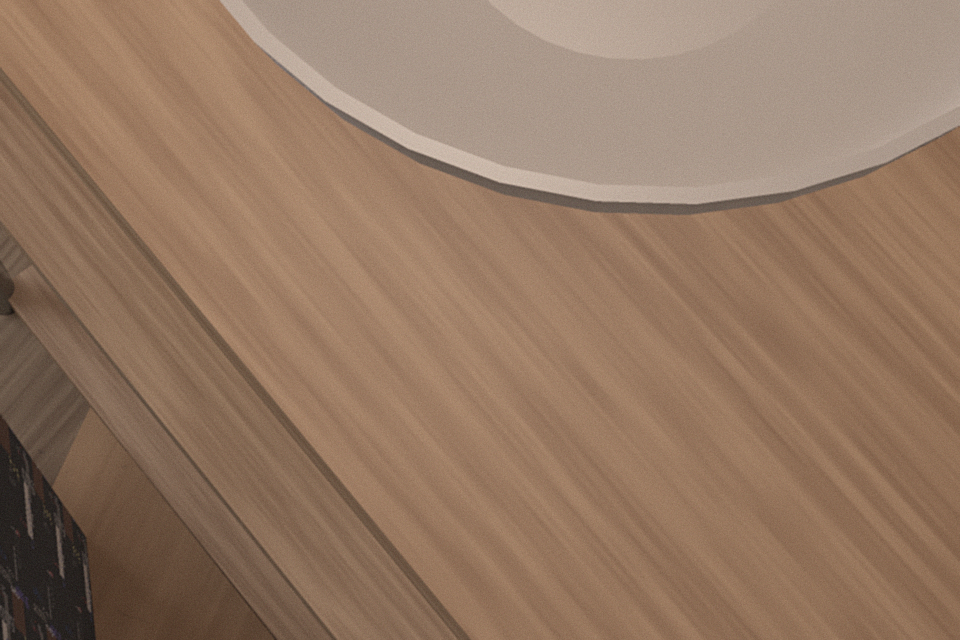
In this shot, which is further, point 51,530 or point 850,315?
point 51,530

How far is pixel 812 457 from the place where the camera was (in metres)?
0.424

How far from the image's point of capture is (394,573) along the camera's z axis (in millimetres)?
676

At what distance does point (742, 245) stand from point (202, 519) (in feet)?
1.775

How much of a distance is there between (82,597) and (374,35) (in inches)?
21.00

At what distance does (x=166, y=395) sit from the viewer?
694 millimetres

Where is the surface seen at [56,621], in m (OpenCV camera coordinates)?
(-0.159, 0.113, 0.843)

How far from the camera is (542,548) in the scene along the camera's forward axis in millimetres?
418

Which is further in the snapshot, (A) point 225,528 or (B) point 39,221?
(A) point 225,528

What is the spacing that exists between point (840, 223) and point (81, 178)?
0.153 m

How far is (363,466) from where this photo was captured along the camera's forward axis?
0.423 m

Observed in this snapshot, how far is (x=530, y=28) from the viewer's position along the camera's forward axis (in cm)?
44.9

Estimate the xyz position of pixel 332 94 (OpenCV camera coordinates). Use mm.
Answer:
(-25, -38, 377)

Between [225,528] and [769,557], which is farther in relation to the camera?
[225,528]

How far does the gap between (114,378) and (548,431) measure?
564 mm

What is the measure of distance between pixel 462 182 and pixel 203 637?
0.537 m

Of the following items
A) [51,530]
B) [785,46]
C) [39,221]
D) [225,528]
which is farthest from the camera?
[225,528]

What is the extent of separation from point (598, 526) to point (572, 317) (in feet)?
0.137

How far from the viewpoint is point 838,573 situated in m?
0.416

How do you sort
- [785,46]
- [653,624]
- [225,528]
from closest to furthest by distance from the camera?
[653,624]
[785,46]
[225,528]

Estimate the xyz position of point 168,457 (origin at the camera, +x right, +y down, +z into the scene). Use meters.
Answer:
(-0.132, 0.058, 0.951)

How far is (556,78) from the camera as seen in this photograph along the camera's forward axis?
443 mm

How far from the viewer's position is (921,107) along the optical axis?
0.407 m
